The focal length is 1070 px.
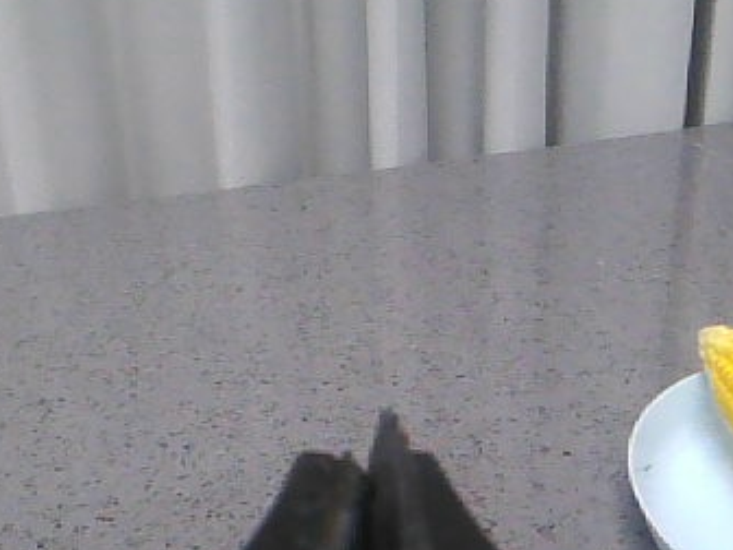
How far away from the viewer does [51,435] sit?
45.0cm

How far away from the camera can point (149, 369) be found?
498 millimetres

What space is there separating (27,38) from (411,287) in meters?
0.287

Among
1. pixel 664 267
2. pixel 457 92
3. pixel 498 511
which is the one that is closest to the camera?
pixel 498 511

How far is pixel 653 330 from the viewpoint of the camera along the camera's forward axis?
515mm

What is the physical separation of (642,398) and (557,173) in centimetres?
30.0

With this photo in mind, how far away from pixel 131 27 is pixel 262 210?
14.5 centimetres

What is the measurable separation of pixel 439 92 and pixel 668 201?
0.613 feet

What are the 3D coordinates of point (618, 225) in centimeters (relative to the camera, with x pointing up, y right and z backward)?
(2.9, 15.1, -64.1)

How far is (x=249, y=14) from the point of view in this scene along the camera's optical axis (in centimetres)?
69.2

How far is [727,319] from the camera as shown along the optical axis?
1.719ft

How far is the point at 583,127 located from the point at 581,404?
0.400m

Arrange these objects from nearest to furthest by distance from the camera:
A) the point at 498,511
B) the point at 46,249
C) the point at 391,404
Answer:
the point at 498,511, the point at 391,404, the point at 46,249

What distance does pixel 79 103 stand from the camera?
692 mm

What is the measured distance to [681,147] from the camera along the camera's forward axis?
77.1cm

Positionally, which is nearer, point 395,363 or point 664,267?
point 395,363

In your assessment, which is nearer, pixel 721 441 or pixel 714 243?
pixel 721 441

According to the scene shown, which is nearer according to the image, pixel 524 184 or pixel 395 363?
pixel 395 363

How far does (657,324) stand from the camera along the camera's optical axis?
0.522 m

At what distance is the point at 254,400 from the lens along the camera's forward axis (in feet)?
1.542

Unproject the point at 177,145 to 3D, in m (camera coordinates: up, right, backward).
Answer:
(0.088, -0.127, -0.724)

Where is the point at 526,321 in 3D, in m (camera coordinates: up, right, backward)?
(-0.023, 0.080, -0.530)

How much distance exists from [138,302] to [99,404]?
0.349 ft
